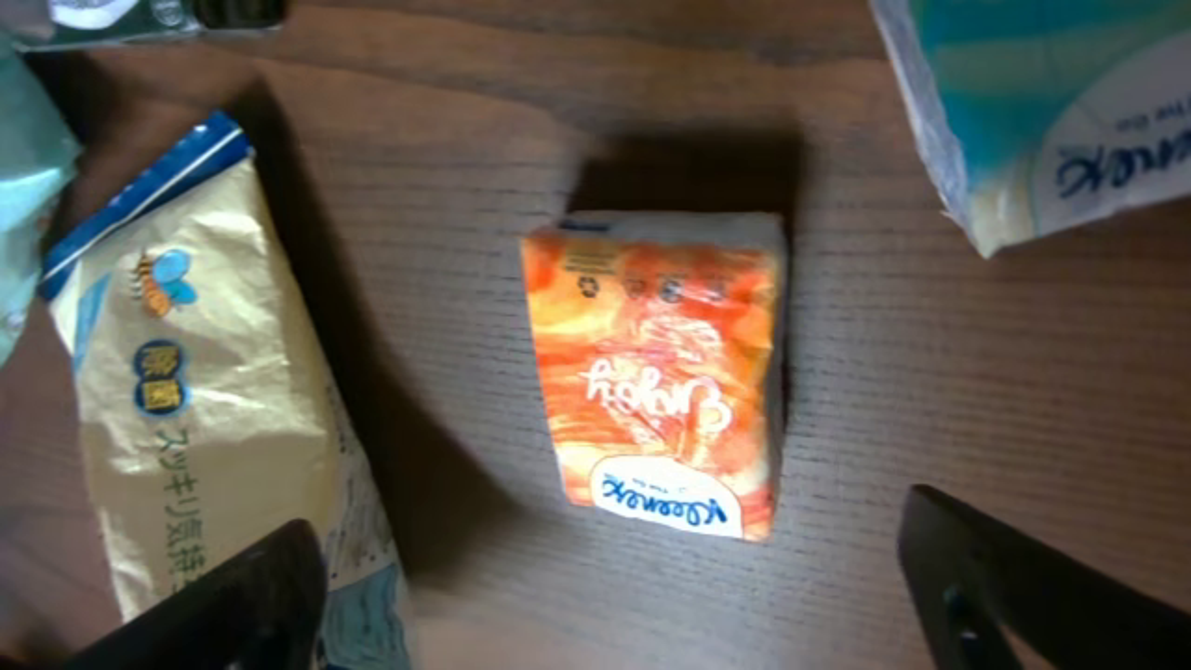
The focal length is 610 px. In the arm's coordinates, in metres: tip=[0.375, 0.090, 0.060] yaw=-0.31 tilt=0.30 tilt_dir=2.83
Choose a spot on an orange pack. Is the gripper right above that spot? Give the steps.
Orange pack: pixel (655, 371)
Spot straight below the gripper: (647, 417)
Offset right in the picture ~ 0.001 m
Offset up in the picture ~ 0.012 m
Picture right, in the arm's axes = (cos(yaw), sin(yaw)) = (cos(-0.31), sin(-0.31)) = (0.952, -0.305)
Picture up, in the arm's axes = (-sin(yaw), cos(yaw)) = (0.305, 0.952)
Move = offset right * picture right + offset up * picture up = 0.001 * (0.952, -0.305) + 0.012 * (0.305, 0.952) = (0.005, 0.011) m
New position = tip + move = (0.375, 0.090) + (0.005, 0.011) = (0.380, 0.101) m
Length of the move = sqrt(0.005**2 + 0.011**2) = 0.012 m
Lined up (within 0.02 m)? 0.012 < 0.02, so yes
